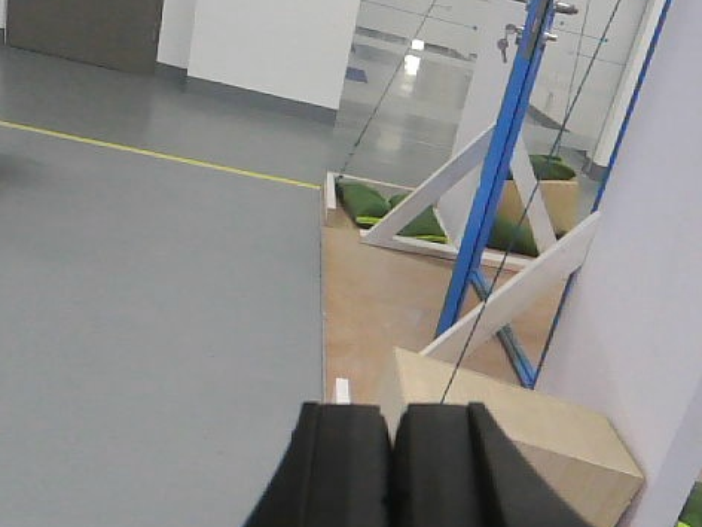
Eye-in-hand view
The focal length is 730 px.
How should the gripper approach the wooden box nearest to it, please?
Please approach it slowly from the open floor side, keeping clear of the thin cable that runs down in front of it, and grip it gently by its edges if it fits between the fingers.
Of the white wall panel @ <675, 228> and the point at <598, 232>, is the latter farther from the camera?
Yes
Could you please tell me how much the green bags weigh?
I'm sorry, but I can't tell the weight of the green bags from a photo.
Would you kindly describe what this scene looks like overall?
This is an indoor space with a wide grey floor, a yellow line across it and white walls in the background. On the right, a blue upright post is braced by white boards, with green bags and pale wooden boxes around it and thin cables running past. Dark gripper fingers show at the bottom edge.
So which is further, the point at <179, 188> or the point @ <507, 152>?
point at <179, 188>
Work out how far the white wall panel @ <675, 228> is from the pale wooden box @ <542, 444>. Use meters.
0.49
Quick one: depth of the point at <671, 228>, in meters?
1.41
